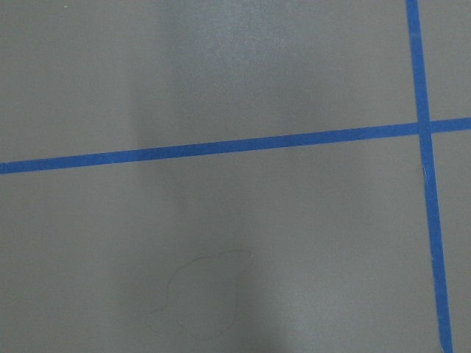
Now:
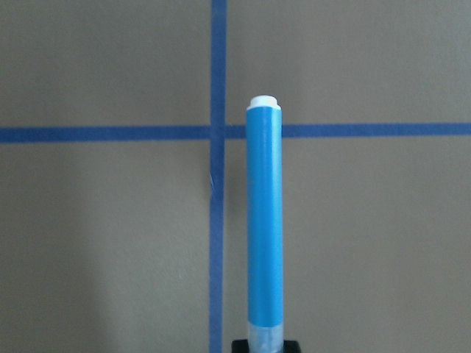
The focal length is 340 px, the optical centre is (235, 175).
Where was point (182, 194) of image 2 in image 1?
[400, 181]
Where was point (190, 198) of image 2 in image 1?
[407, 184]
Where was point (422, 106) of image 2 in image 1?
out of view
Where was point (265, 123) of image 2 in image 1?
out of view
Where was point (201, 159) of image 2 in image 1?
[413, 151]
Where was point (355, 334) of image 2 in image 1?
out of view
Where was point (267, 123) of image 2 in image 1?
out of view
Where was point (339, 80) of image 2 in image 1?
out of view
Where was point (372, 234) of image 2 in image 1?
out of view
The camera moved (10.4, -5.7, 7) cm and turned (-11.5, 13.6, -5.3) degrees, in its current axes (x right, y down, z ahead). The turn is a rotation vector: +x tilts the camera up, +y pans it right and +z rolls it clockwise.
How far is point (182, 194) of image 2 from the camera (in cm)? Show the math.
In image 1: (400, 181)
Lens distortion: small
With the camera's turn undone = (400, 181) rotated by (11.5, -13.6, 5.3) degrees = (312, 125)
Disparity in x = 312 - 182 = 130 px
Pixels from centre = 312 - 235 = 77 px
Depth = (focal length · move right - pixels from centre · move ahead) / disparity = (340 · 10.4 - 77 · 7) / 130 = (3536 - 539) / 130 = 2997 / 130 = 23.1 cm
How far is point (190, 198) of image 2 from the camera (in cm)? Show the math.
In image 1: (407, 184)
Lens distortion: small
With the camera's turn undone = (407, 184) rotated by (11.5, -13.6, 5.3) degrees = (318, 128)
Disparity in x = 318 - 190 = 128 px
Pixels from centre = 318 - 235 = 83 px
Depth = (focal length · move right - pixels from centre · move ahead) / disparity = (340 · 10.4 - 83 · 7) / 128 = (3536 - 581) / 128 = 2955 / 128 = 23.1 cm
